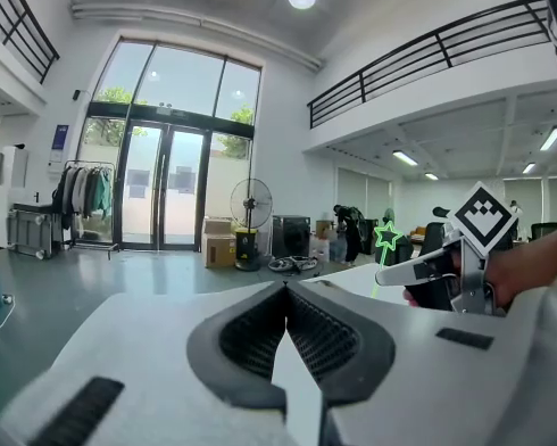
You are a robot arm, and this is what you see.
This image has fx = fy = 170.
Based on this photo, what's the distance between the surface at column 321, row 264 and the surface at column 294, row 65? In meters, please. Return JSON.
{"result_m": 5.33}
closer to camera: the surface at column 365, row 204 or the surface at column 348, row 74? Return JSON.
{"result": "surface at column 348, row 74"}
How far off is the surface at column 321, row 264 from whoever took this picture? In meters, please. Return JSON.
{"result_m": 3.47}
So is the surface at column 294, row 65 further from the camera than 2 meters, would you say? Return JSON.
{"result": true}
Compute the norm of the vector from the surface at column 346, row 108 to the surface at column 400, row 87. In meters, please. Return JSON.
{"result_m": 1.38}
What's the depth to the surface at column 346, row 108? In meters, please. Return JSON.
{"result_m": 3.10}
